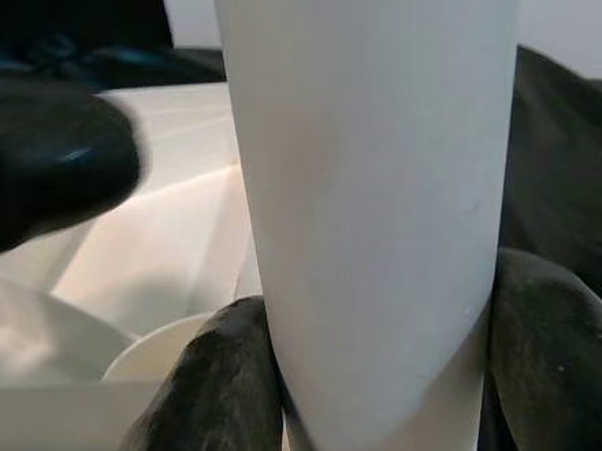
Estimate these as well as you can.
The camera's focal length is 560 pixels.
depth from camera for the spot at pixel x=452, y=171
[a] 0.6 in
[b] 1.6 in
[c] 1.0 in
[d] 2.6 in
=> d
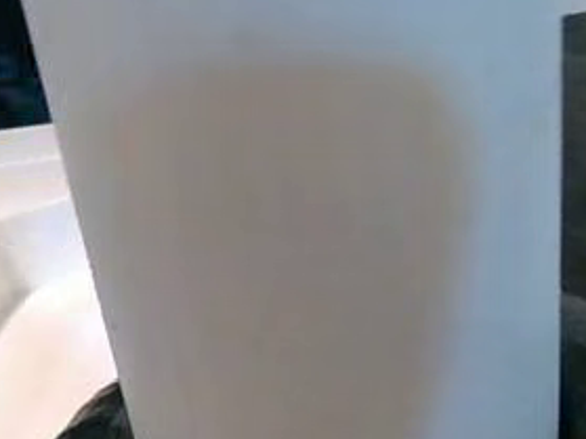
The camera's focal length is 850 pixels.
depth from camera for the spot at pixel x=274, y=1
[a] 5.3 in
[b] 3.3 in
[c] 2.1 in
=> c
